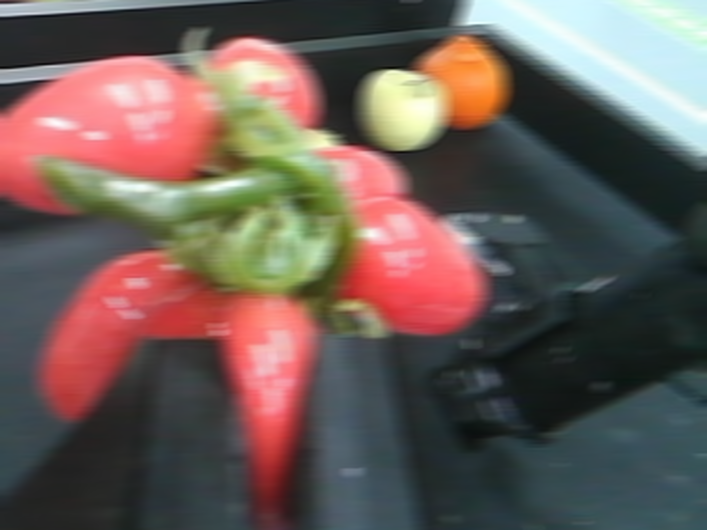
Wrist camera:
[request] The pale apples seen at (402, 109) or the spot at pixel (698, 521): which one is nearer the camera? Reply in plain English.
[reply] The spot at pixel (698, 521), I think.
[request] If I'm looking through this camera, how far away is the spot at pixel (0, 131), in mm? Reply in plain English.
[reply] Maybe 133 millimetres.
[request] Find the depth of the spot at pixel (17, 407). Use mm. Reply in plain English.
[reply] I'd say 558 millimetres.
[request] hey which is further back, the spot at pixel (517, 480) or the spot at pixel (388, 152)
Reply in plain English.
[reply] the spot at pixel (388, 152)
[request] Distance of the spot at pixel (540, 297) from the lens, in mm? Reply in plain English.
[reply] 532 millimetres.
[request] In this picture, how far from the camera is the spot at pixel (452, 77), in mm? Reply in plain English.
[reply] Maybe 922 millimetres.
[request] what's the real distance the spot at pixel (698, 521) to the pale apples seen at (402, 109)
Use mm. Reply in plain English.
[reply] It's about 424 millimetres.
